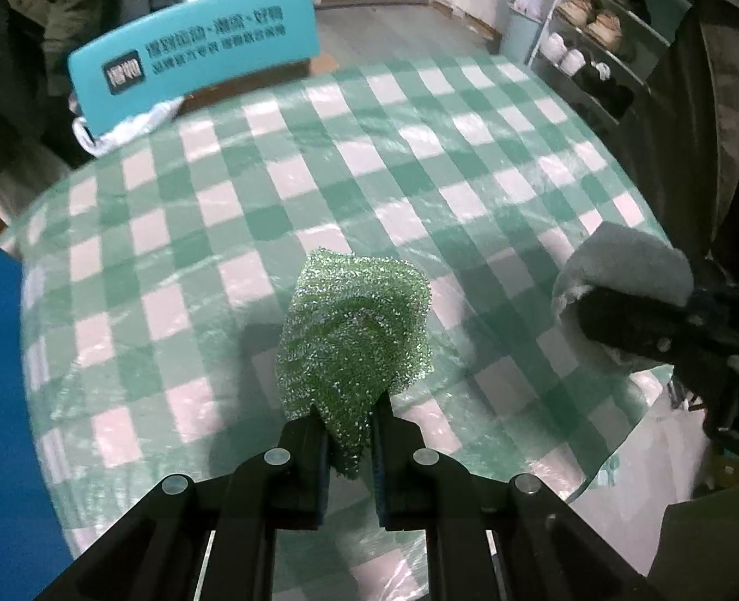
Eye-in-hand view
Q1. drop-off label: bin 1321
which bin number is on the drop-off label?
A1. The drop-off label says bin 1321.

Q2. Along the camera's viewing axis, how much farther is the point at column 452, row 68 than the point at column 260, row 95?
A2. ~4.8 cm

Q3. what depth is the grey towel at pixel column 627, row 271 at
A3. ~8.6 cm

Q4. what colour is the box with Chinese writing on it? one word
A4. Blue

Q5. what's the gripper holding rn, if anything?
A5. It's holding a sparkly green cloth or scouring pad between its jaws.

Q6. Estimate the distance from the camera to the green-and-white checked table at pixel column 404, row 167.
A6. ~25.7 cm

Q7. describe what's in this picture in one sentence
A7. A black gripper holds a glittery green cloth over a table with a checked plastic cover, with a second dark gripper holding a grey cloth at the right and a box with Chinese text at the far edge.

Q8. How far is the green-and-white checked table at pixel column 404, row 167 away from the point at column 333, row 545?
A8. ~27.0 cm

